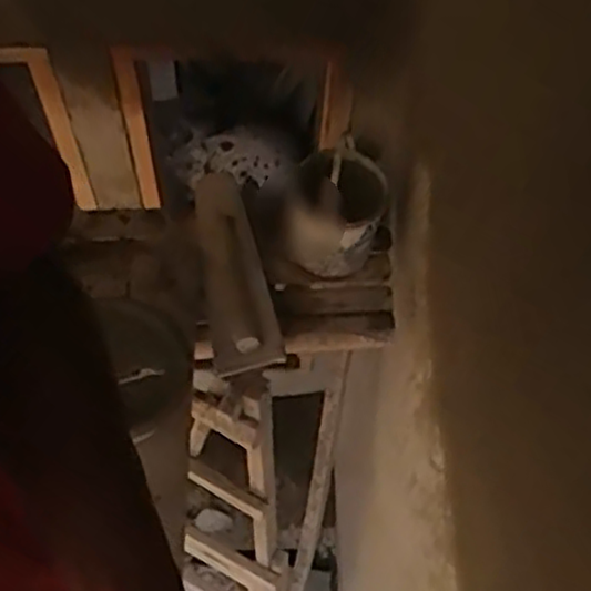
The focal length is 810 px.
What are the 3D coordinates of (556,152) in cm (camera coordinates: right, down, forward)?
(50.3, -27.3, 161.2)

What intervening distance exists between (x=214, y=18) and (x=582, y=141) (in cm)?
76.7

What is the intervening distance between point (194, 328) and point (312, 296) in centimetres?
27.9

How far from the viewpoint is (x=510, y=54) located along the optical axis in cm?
151.9

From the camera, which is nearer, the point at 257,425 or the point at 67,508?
the point at 67,508

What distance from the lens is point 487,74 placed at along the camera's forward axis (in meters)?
1.60

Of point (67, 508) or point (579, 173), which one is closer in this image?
point (67, 508)

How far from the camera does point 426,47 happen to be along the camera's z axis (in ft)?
5.38

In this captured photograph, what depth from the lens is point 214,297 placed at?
1.72 m

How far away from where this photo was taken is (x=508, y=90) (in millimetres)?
1595

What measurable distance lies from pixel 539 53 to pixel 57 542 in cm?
136.4

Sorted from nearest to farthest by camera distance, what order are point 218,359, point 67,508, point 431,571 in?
point 67,508 < point 431,571 < point 218,359

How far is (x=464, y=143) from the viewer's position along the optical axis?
69.93 inches

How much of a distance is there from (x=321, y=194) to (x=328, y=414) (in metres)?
0.91

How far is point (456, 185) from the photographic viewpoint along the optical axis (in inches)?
72.79

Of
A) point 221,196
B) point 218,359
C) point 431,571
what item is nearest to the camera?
point 431,571

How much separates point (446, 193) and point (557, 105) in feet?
1.25

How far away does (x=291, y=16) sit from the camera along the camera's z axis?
1.76 meters

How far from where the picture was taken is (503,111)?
5.366ft

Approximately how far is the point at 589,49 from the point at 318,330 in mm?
734

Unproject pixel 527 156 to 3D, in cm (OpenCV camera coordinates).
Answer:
(46.7, -27.6, 168.1)

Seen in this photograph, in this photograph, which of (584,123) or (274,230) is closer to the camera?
(584,123)

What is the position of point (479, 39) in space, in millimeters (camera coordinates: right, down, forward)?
(335, -462, 1537)
